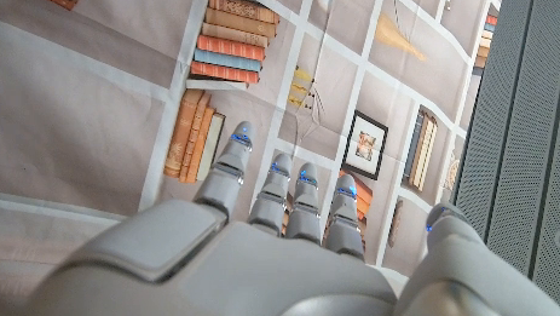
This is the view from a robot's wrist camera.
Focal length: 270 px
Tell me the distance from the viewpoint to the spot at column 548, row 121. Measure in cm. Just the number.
103.3
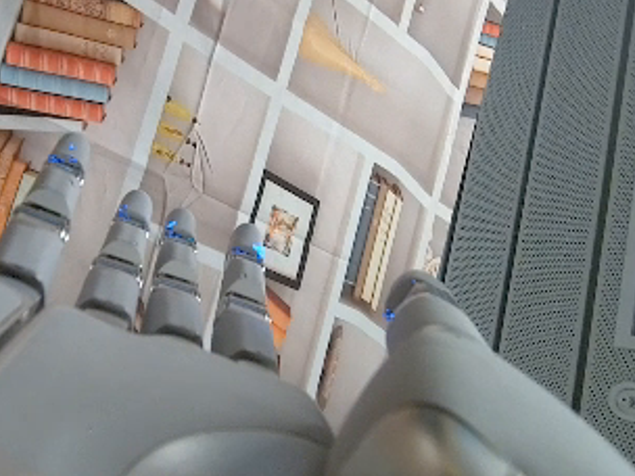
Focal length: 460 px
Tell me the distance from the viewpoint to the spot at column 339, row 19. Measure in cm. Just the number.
62.1
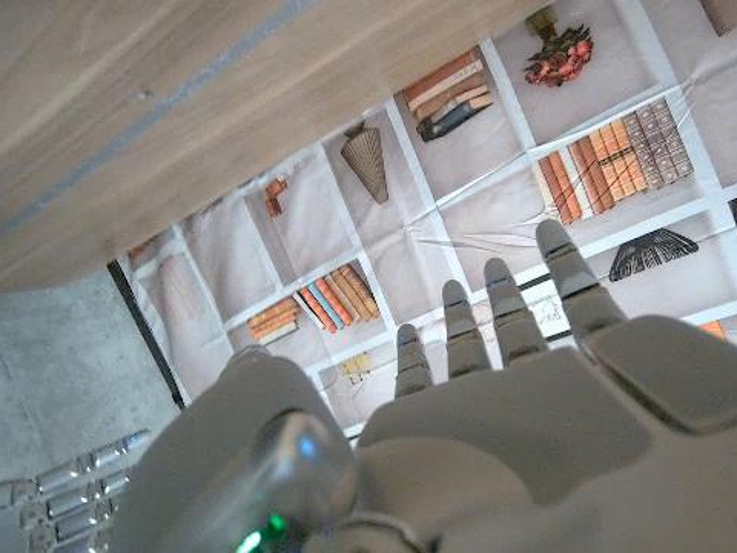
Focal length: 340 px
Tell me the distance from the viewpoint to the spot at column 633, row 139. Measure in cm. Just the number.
46.9
